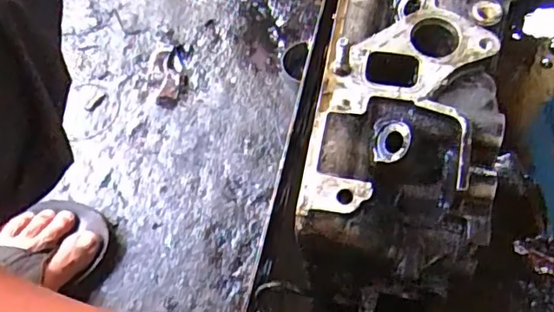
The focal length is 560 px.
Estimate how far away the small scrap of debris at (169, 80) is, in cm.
65.7
